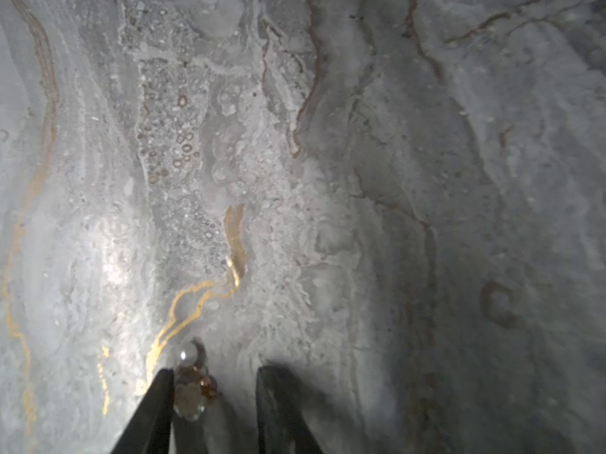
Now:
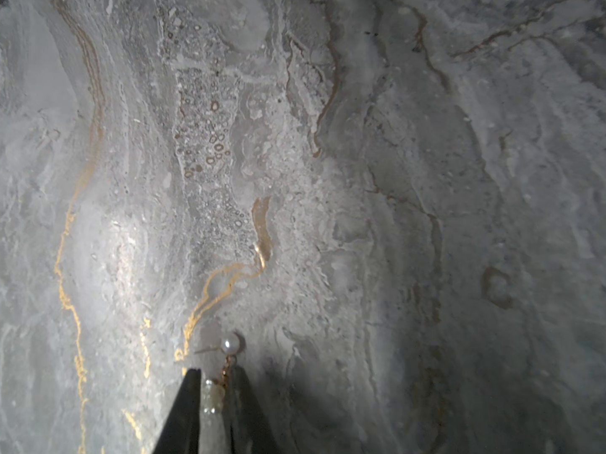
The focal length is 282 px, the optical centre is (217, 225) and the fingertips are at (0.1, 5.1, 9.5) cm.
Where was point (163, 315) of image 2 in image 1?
[124, 342]
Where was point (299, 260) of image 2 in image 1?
[277, 276]
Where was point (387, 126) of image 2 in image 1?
[375, 122]
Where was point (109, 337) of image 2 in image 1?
[62, 368]
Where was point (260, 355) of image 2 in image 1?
[233, 387]
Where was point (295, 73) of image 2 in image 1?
[272, 63]
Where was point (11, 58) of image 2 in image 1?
out of view
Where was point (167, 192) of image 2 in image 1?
[128, 200]
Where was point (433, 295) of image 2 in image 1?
[427, 314]
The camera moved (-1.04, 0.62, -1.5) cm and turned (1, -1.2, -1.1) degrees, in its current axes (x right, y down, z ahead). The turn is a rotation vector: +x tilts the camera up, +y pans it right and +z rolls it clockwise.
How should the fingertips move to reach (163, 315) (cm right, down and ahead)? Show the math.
Same point in image 1: (124, 342)
Lens distortion: small
Corrected for the turn = (124, 342) rotated by (-1, 1.2, 1.1) degrees = (128, 345)
Parallax in x = 128 - 163 = -35 px
Pixels from centre = 128 - 217 = -89 px
Depth = (focal length × move right - pixels from centre × move ahead) / parallax = (282 × (-1.04) - (-89) × (-1.5)) / (-35) = (-293.28 - 133.5) / (-35) = -426.78 / (-35) = 12.2 cm
Right of the camera ≈ -2.3 cm
Down from the camera ≈ 3.6 cm
From the fingertips = (right, down, depth) - fingertips = (-2.3, 3.6, 12.2) - (0.1, 5.1, 9.5) = (-2.4, -1.5, 2.7) cm
Between the fingers? no
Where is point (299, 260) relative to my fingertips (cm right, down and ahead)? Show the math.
Same point in image 1: (277, 276)
Lens distortion: small
Corrected for the turn = (277, 276) rotated by (-1, 1.2, 1.1) degrees = (282, 283)
Parallax in y = 283 - 260 = 23 px
Pixels from centre = 283 - 225 = 58 px
Depth = (focal length × move down - pixels from centre × move ahead) / parallax = (282 × 0.62 - 58 × (-1.5)) / 23 = (174.84 - (-87)) / 23 = 261.84 / 23 = 11.4 cm
Right of the camera = (x - centre x) × depth / focal length = (299 - 217) × 11.4 / 282 = 3.3 cm
Down from the camera = (y - centre y) × depth / focal length = (260 - 225) × 11.4 / 282 = 1.4 cm
From the fingertips = (right, down, depth) - fingertips = (3.3, 1.4, 11.4) - (0.1, 5.1, 9.5) = (3.2, -3.7, 1.9) cm
Between the fingers? no
